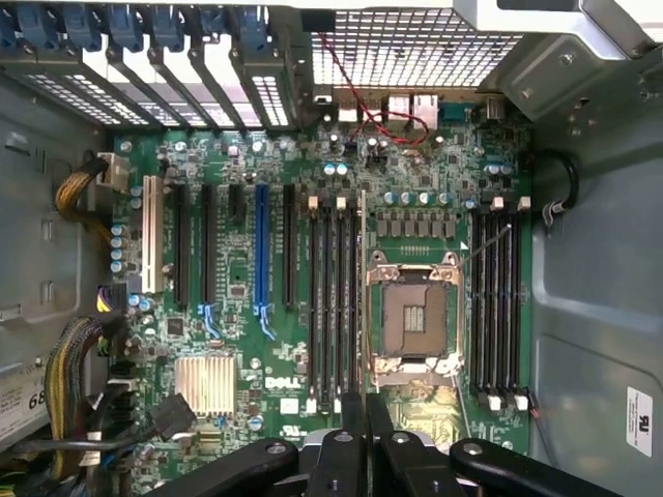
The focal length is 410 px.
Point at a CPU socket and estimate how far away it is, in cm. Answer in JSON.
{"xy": [414, 311], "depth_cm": 31.2}
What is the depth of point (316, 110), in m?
0.308
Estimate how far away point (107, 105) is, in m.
0.261
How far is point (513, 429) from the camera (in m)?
0.314
